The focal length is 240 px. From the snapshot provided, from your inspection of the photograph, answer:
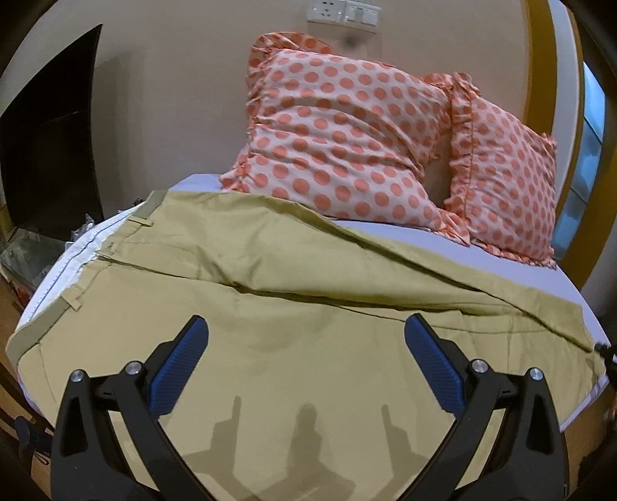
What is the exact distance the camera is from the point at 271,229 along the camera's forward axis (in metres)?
0.321

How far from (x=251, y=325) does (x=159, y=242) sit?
167 millimetres

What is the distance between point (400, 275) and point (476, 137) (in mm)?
442

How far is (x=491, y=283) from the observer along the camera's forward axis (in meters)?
0.288

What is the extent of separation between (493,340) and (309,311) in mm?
233

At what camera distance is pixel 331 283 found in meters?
0.239

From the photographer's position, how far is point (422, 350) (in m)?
0.087

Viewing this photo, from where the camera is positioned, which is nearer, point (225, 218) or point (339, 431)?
point (339, 431)

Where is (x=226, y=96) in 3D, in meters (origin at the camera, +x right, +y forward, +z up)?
(-0.204, 0.478, 0.395)

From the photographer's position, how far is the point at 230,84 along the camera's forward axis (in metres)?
0.461

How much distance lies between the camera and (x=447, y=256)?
0.366 meters

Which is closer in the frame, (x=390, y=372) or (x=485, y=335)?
(x=390, y=372)

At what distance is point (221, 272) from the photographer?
233mm

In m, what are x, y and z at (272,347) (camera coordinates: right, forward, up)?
(-0.030, 0.186, -0.080)

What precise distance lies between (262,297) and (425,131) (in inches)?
19.09

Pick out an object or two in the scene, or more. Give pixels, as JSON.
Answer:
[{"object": "bed", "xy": [570, 285]}]

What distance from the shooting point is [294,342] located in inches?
7.67
